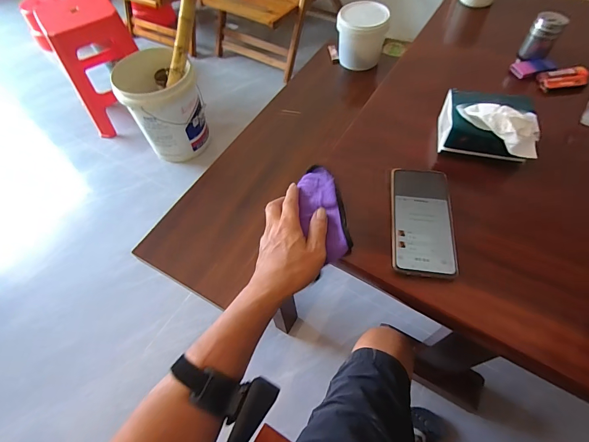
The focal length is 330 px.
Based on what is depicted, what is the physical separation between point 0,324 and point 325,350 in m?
1.103

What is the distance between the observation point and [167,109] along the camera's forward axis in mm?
1259

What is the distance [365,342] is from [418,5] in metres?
1.843

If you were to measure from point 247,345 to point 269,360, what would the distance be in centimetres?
75.3

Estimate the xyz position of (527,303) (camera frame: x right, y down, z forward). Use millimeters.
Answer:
(285, 101, 404)

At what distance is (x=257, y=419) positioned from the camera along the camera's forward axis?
35.7 centimetres

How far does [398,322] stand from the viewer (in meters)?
1.045

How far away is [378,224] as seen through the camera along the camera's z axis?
0.454 metres

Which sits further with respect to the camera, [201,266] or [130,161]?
[130,161]

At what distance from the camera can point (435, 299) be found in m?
0.391

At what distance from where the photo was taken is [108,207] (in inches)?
51.86

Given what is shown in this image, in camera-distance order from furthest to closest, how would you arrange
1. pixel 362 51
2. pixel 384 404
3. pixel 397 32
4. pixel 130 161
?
1. pixel 397 32
2. pixel 130 161
3. pixel 362 51
4. pixel 384 404

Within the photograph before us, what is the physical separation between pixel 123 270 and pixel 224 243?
629 millimetres

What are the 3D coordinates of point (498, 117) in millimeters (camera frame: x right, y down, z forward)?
(277, -140, 448)

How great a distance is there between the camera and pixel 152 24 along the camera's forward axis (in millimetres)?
2047

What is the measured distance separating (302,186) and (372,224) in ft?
0.379

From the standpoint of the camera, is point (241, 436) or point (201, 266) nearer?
point (241, 436)

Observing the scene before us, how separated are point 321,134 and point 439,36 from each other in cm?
37.6

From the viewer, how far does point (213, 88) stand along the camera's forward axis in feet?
5.867

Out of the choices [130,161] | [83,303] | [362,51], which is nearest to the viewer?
[362,51]

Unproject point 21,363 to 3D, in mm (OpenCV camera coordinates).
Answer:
(-956, 497, 1156)

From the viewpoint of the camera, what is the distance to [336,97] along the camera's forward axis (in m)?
1.031

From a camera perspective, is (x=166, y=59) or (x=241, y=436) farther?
(x=166, y=59)
